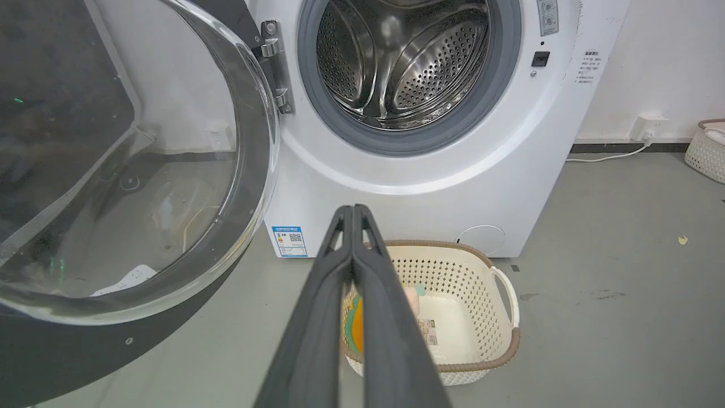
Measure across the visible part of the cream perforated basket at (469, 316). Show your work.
Actual size ≈ 23.7 cm
Edge pixels: (439, 242), (491, 368)
Apparent size = sqrt((491 - 439)^2 + (368 - 242)^2) = 136 px
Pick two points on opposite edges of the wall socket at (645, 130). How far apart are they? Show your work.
Actual size ≈ 11.5 cm
Edge pixels: (639, 141), (655, 113)
Apparent size = sqrt((655 - 639)^2 + (141 - 113)^2) = 32 px
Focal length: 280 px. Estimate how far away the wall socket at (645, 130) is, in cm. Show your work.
Distance = focal length * actual size / apparent size = 280 * 11.5 / 32 = 100.6 cm
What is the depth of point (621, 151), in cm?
105.5
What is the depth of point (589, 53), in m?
0.385
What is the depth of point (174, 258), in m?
0.285
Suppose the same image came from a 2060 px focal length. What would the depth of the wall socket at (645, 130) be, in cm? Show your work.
Distance = focal length * actual size / apparent size = 2060 * 11.5 / 32 = 740.3 cm
